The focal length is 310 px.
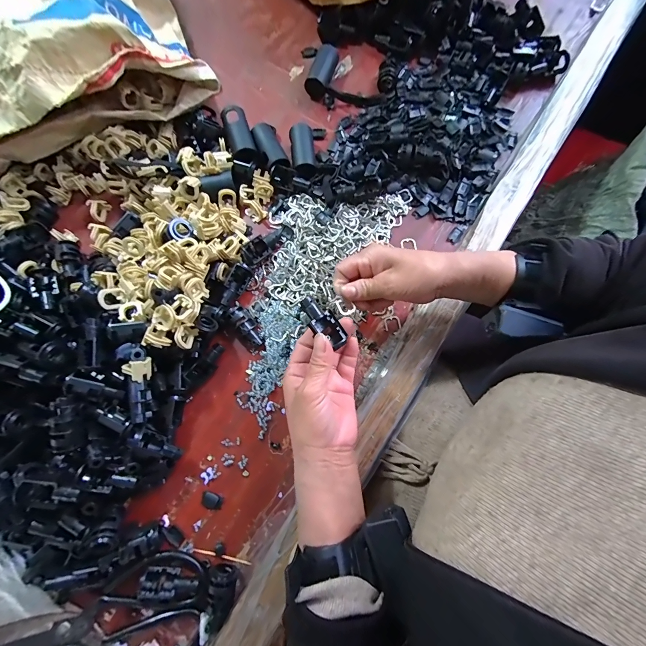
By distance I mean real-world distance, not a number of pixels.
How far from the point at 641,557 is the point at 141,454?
0.359 meters

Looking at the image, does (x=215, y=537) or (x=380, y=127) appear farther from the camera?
(x=380, y=127)

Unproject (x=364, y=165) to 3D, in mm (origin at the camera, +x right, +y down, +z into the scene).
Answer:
(52, -196, 387)

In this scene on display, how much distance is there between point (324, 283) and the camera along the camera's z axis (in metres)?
0.370

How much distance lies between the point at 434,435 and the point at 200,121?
1.499 ft

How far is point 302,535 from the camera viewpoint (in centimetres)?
24.3

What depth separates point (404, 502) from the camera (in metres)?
0.296

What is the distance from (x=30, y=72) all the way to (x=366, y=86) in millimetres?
390

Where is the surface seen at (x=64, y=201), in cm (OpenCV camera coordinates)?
(-33.8, -15.9, 40.6)

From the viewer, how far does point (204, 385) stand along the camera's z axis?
360 mm

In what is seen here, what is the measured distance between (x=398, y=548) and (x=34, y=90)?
530 millimetres

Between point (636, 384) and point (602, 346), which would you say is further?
point (602, 346)

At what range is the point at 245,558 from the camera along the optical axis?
323 millimetres

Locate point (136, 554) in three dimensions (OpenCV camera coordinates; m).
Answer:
(-0.181, 0.225, 0.301)

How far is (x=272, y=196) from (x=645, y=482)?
416mm

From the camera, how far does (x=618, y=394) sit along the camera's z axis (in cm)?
16.2

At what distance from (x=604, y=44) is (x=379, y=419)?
1.982 feet

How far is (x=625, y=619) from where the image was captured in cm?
11.7

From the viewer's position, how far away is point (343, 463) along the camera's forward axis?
0.255 meters

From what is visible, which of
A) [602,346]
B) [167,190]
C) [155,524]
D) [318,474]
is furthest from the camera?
[167,190]

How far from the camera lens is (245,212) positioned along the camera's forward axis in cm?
40.6

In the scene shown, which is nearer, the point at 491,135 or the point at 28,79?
the point at 28,79

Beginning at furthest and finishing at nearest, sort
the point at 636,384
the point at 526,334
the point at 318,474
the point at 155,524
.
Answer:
1. the point at 155,524
2. the point at 526,334
3. the point at 318,474
4. the point at 636,384
